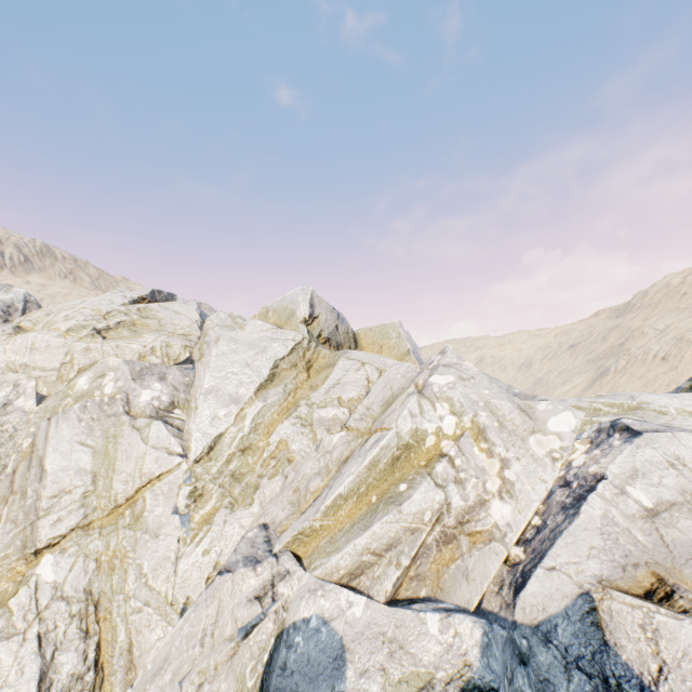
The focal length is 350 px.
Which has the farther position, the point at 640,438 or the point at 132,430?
the point at 132,430

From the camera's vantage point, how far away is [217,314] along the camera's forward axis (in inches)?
786

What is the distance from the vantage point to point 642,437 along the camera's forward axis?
7.68m

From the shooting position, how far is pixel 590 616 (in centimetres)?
588

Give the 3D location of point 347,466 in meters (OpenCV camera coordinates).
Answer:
(0.05, 3.39, 9.73)

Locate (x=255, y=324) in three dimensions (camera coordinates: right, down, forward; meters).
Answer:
(-4.59, -1.07, 17.61)

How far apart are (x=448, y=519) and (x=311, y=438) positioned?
6.88 m

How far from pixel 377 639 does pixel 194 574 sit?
7279 mm

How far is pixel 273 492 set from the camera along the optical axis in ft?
39.8

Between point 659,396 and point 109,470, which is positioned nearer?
point 109,470

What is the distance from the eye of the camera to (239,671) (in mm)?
6730

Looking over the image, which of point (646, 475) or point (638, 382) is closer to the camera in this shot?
point (646, 475)

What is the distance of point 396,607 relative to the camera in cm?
620

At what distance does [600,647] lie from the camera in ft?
18.4

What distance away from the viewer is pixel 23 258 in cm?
7019

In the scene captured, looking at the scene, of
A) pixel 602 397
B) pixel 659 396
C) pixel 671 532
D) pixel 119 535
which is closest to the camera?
pixel 671 532

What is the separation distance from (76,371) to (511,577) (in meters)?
20.5

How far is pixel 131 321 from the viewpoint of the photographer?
69.9 ft

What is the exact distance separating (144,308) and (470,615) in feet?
79.3

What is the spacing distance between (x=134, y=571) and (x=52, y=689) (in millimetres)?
3248

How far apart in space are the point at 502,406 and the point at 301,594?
6.60 metres

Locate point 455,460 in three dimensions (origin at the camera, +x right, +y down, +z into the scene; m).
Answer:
(2.66, 2.77, 8.39)

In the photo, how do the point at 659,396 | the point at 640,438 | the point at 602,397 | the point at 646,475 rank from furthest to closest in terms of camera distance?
1. the point at 602,397
2. the point at 659,396
3. the point at 640,438
4. the point at 646,475
